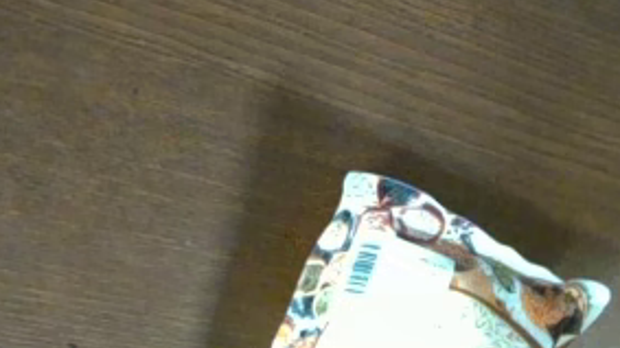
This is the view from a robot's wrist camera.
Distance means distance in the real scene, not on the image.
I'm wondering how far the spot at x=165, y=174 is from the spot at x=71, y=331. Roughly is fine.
They're about 7 cm apart.
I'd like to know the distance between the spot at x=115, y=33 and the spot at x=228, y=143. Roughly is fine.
6 cm
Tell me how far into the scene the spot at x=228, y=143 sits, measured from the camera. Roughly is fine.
Roughly 30 cm from the viewpoint.
